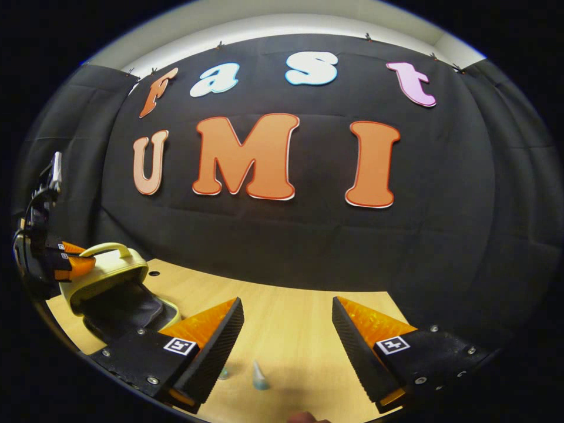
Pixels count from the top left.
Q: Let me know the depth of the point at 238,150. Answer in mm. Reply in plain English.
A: The point at 238,150 has a depth from the camera of 562 millimetres.
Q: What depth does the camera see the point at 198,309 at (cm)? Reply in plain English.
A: Relative to the camera, the point at 198,309 sits at a depth of 47.7 centimetres.
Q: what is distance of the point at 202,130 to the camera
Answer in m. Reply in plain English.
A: Looking through the camera, the point at 202,130 is about 0.576 metres away.
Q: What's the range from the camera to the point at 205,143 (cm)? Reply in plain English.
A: In this image, the depth of the point at 205,143 is roughly 58.0 centimetres.
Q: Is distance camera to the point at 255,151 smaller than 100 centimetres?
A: Yes
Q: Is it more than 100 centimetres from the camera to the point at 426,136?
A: No
